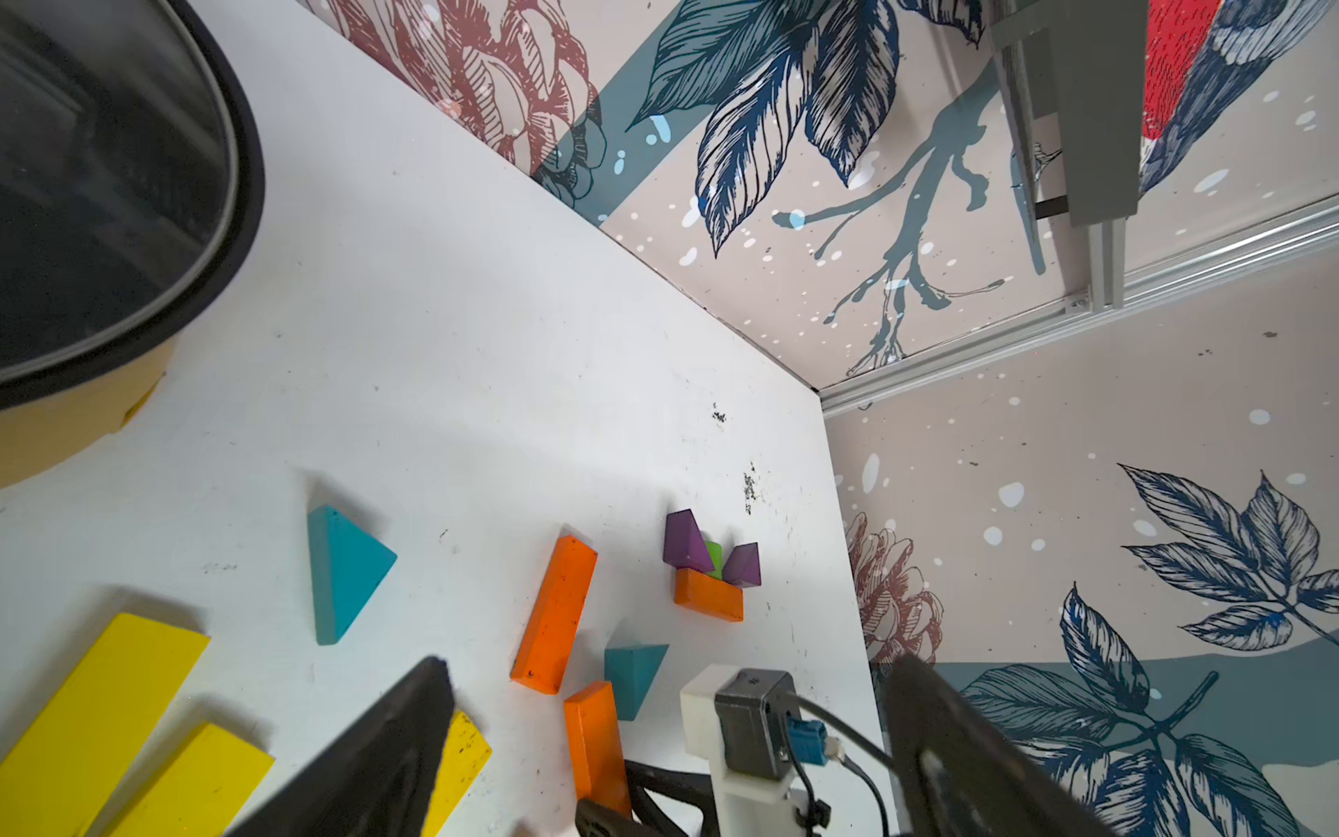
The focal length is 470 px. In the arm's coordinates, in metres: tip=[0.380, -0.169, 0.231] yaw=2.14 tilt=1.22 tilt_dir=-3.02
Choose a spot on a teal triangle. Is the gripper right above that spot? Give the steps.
Teal triangle: at (630, 664)
Where the gripper would land: (307, 696)
Offset right in the image ≈ 0.180 m
Offset up in the image ≈ 0.021 m
Image right, in the arm's axes = (cos(yaw), sin(yaw)) = (cos(2.14), sin(2.14)) = (-0.539, 0.842)
Image up, in the arm's axes = (-sin(yaw), cos(yaw)) = (-0.842, -0.539)
Move = offset right · image right + offset up · image up = 0.180 · (-0.539, 0.842) + 0.021 · (-0.842, -0.539) = (-0.115, 0.140) m
New position = tip + move = (0.380, -0.169) + (-0.115, 0.140) = (0.265, -0.029) m
Length of the move = √((-0.115)² + 0.140²) = 0.181 m
Lined up (within 0.02 m)? 0.181 ≥ 0.02, so no
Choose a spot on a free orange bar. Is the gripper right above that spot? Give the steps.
Free orange bar: at (551, 632)
Where the gripper would land: (307, 696)
Offset right in the image ≈ 0.119 m
Offset up in the image ≈ 0.036 m
Image right, in the arm's axes = (cos(yaw), sin(yaw)) = (cos(2.14), sin(2.14)) = (-0.539, 0.842)
Image up, in the arm's axes = (-sin(yaw), cos(yaw)) = (-0.842, -0.539)
Move = offset right · image right + offset up · image up = 0.119 · (-0.539, 0.842) + 0.036 · (-0.842, -0.539) = (-0.094, 0.081) m
New position = tip + move = (0.380, -0.169) + (-0.094, 0.081) = (0.286, -0.088) m
Length of the move = √((-0.094)² + 0.081²) = 0.124 m
Lined up (within 0.02 m)? 0.124 ≥ 0.02, so no
